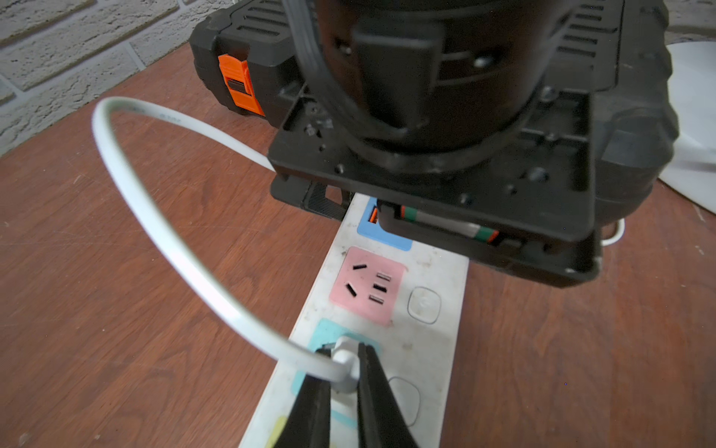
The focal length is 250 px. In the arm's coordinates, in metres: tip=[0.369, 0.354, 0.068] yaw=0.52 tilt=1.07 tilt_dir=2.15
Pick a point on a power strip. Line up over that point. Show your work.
Power strip: at (414, 344)
Spot straight below the gripper: (350, 365)
Offset right in the picture ≈ 0.028 m
Offset up in the picture ≈ 0.011 m
Picture right, in the arm's axes = (cos(yaw), sin(yaw)) = (cos(0.52), sin(0.52)) = (0.868, 0.497)
Picture up, in the arm's axes = (-sin(yaw), cos(yaw)) = (-0.497, 0.868)
Move = offset right · picture right + offset up · picture up = 0.028 · (0.868, 0.497) + 0.011 · (-0.497, 0.868) = (0.019, 0.023) m
Goal = tip + move = (0.369, 0.354) + (0.019, 0.023) = (0.388, 0.377) m
Length of the move = √(0.019² + 0.023²) = 0.030 m
Lined up before moving (within 0.02 m)? 0.030 ≥ 0.02, so no
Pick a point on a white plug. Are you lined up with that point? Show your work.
White plug: at (344, 355)
Spot straight below the gripper: (350, 365)
Offset right in the picture ≈ -0.001 m
Offset up in the picture ≈ 0.002 m
Picture right, in the arm's axes = (cos(yaw), sin(yaw)) = (cos(0.52), sin(0.52)) = (0.868, 0.497)
Picture up, in the arm's axes = (-sin(yaw), cos(yaw)) = (-0.497, 0.868)
Move = offset right · picture right + offset up · picture up = -0.001 · (0.868, 0.497) + 0.002 · (-0.497, 0.868) = (-0.002, 0.001) m
Goal = tip + move = (0.369, 0.354) + (-0.002, 0.001) = (0.367, 0.355) m
Length of the move = √((-0.002)² + 0.001²) = 0.002 m
Lined up (within 0.02 m)? 0.002 < 0.02, so yes
